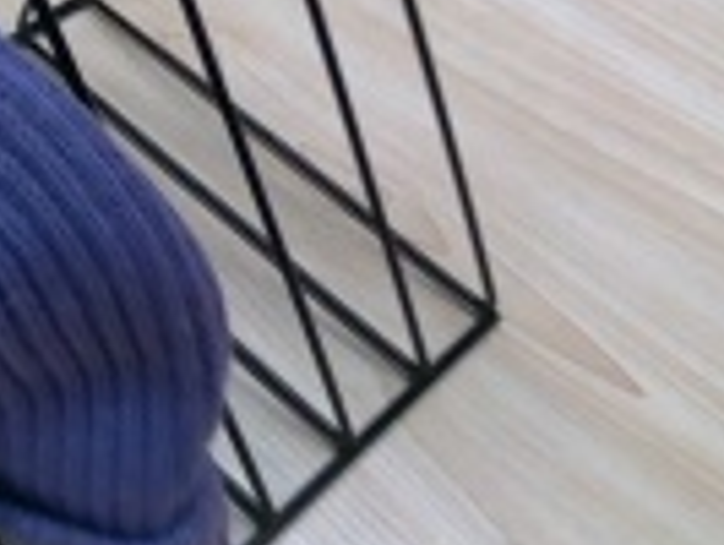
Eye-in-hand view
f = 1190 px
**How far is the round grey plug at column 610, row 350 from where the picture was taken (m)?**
I can't spot any round grey plug.

**dist the point at column 557, row 438 to the point at column 617, row 215 (m)?**
0.084 metres.

**Locate the rack and estimate the distance from the camera (m).**
column 285, row 68, 0.411 metres

**Report the depth difference of the point at column 514, row 73 with respect to the point at column 24, row 144. (Unit: m)**
0.227 metres.

